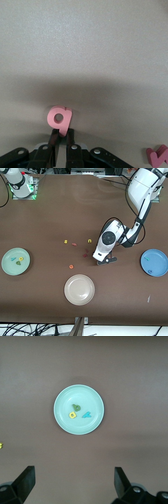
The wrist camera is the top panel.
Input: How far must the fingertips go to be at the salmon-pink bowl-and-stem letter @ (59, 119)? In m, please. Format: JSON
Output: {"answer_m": 0.027}
